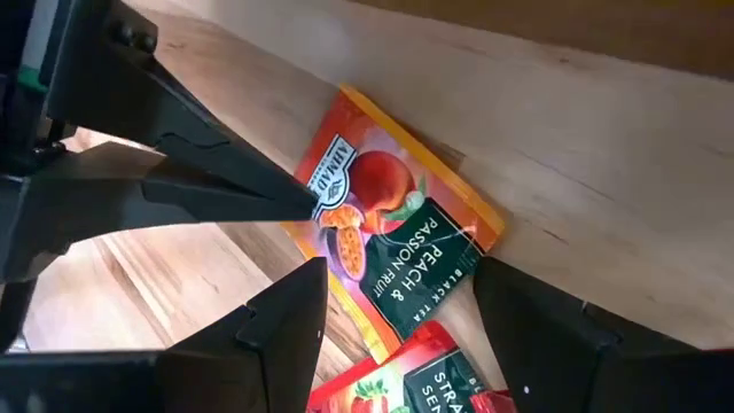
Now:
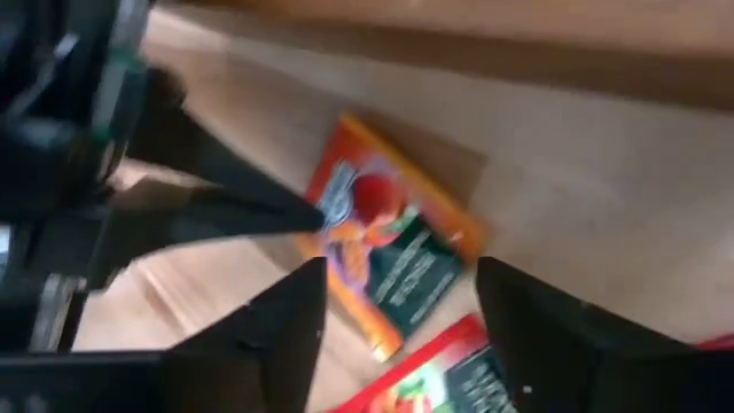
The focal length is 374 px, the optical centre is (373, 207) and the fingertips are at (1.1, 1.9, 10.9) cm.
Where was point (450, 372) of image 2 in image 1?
[410, 375]
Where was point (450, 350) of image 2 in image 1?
[412, 354]
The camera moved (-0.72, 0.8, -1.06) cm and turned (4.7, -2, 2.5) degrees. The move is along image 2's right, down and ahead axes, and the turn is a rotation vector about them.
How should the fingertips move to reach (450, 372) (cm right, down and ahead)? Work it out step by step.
Match in image 1: (410, 375)
Lens distortion: small
Without the rotation = (410, 375) rotated by (-4.7, 2, -2.5) degrees = (433, 412)
Parallax in y = 412 - 372 = 40 px
Pixels from centre = 412 - 207 = 205 px
Depth = (focal length * move down - pixels from centre * move ahead) / parallax = (374 * 0.8 - 205 * (-1.06)) / 40 = (299.2 - (-217.3)) / 40 = 516.5 / 40 = 12.9 cm
Right of the camera = (x - centre x) * depth / focal length = (450 - 373) * 12.9 / 374 = 2.7 cm
Down from the camera = (y - centre y) * depth / focal length = (372 - 207) * 12.9 / 374 = 5.7 cm
Offset = (right, down, depth) - fingertips = (2.7, 5.7, 12.9) - (1.1, 1.9, 10.9) = (1.6, 3.8, 2.0) cm
If I closed now, would that point be between the fingertips? no
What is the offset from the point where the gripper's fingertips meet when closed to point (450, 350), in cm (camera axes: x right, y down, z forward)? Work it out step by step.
Match in image 1: (412, 354)
Lens distortion: small
Without the rotation = (412, 354) rotated by (-4.7, 2, -2.5) degrees = (434, 389)
Parallax in y = 389 - 350 = 39 px
Pixels from centre = 389 - 207 = 182 px
Depth = (focal length * move down - pixels from centre * move ahead) / parallax = (374 * 0.8 - 182 * (-1.06)) / 39 = (299.2 - (-192.92)) / 39 = 492.12 / 39 = 12.6 cm
Right of the camera = (x - centre x) * depth / focal length = (450 - 373) * 12.6 / 374 = 2.6 cm
Down from the camera = (y - centre y) * depth / focal length = (350 - 207) * 12.6 / 374 = 4.8 cm
Offset = (right, down, depth) - fingertips = (2.6, 4.8, 12.6) - (1.1, 1.9, 10.9) = (1.5, 2.9, 1.7) cm
If I closed now, would that point be between the fingertips? no
